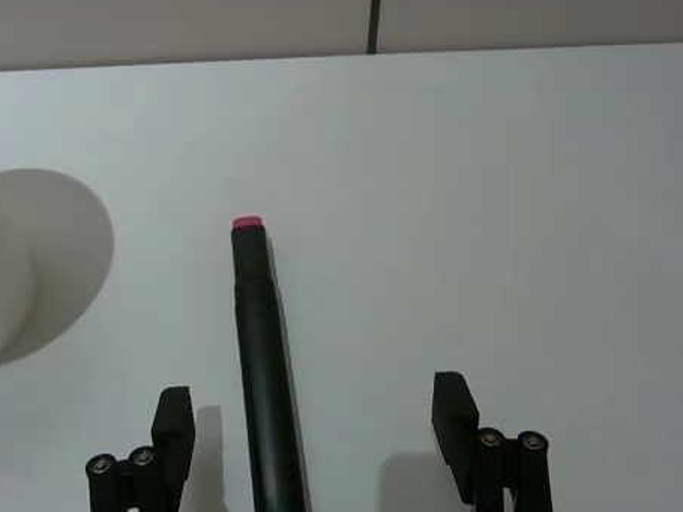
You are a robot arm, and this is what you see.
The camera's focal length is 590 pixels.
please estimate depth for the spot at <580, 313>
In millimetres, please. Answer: 219 millimetres
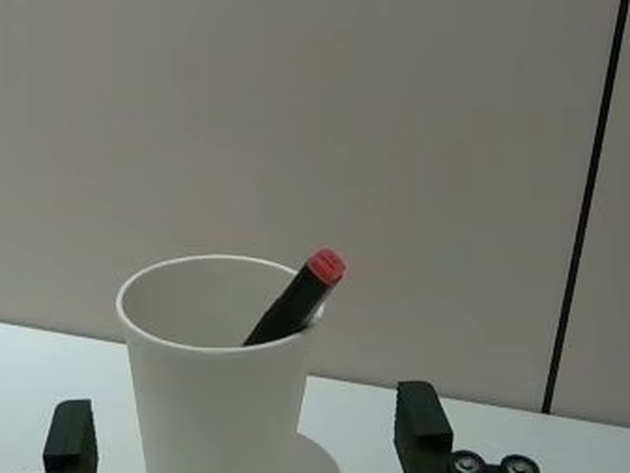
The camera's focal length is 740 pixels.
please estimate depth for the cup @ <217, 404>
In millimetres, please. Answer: 277 millimetres
